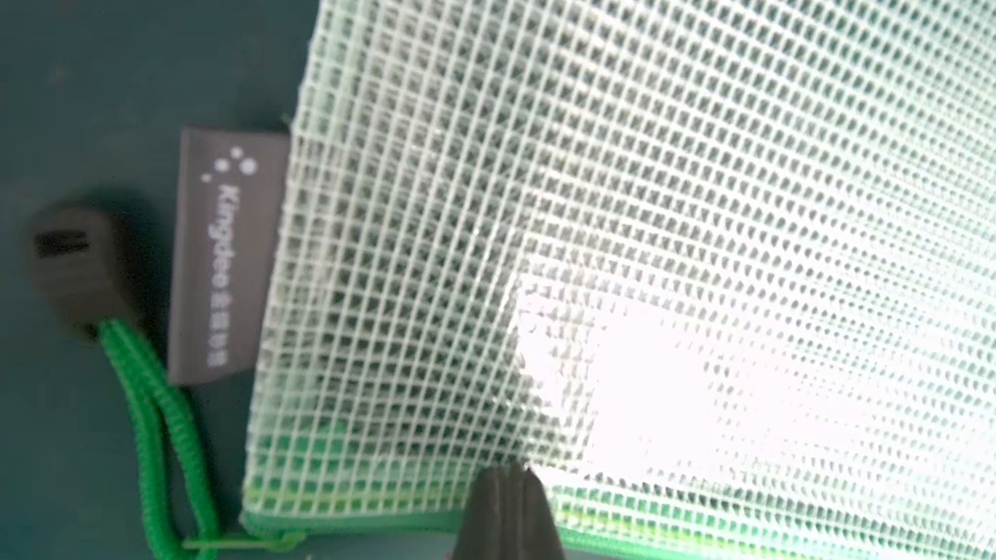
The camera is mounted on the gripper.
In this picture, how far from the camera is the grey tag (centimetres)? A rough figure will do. 7cm.
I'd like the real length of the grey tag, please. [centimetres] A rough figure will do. 4cm.
